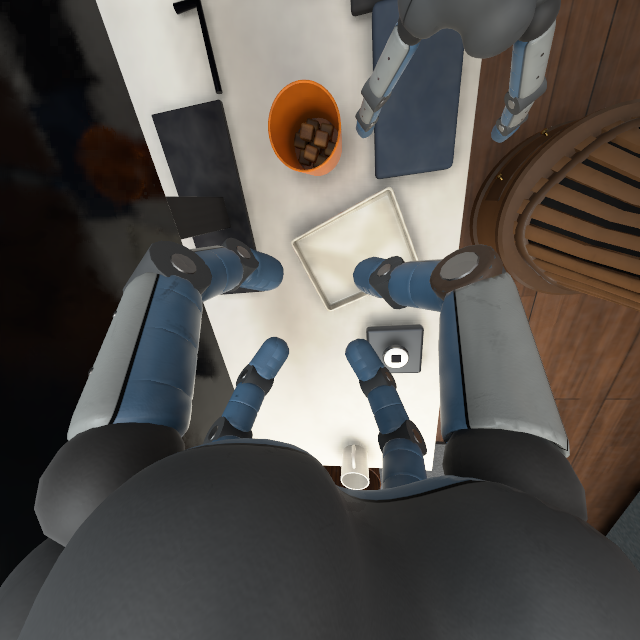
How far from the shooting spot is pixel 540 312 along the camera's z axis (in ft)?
4.138

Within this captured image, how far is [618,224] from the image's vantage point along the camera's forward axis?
684 millimetres

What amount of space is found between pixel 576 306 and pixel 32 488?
1831 millimetres

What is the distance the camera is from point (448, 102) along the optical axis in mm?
379

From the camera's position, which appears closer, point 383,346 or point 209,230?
point 209,230

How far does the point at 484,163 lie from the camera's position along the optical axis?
1018 millimetres

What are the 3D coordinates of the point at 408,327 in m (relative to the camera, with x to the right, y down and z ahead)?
(0.202, 0.017, 0.557)

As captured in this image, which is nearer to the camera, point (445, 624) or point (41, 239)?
point (445, 624)

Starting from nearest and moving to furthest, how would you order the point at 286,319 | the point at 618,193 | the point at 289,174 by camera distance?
1. the point at 289,174
2. the point at 286,319
3. the point at 618,193

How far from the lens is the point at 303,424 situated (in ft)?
2.595

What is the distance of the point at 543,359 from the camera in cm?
137.5

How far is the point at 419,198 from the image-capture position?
467 mm

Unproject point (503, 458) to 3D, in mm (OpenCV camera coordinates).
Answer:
(34, 26, 46)

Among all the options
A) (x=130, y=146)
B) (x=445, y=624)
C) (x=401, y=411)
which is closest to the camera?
(x=445, y=624)

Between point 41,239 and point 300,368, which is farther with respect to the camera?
point 300,368

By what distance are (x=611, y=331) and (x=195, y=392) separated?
6.283ft

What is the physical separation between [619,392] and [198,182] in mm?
2285

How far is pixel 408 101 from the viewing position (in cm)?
38.5

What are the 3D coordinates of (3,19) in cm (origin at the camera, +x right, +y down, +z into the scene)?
(-20.4, -19.4, 15.7)

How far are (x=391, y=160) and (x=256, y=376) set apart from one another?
1.434 feet

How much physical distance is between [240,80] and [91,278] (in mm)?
446

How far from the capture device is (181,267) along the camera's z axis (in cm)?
8.3

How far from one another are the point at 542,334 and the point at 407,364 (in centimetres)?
121.9
